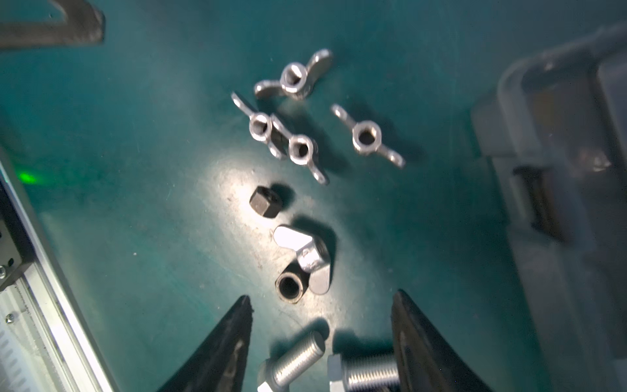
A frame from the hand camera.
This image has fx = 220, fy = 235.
**Question:** I'm curious how wide the black nut at (265, 202) is. Round it.
**Answer:** 2 centimeters

**Question:** Say how far the black nut at (265, 202) is from the dark nut at (290, 286). Round it.
**Answer:** 6 centimeters

**Question:** How much distance separates the camera from the black nut at (265, 202)? Round it.
**Answer:** 15 centimeters

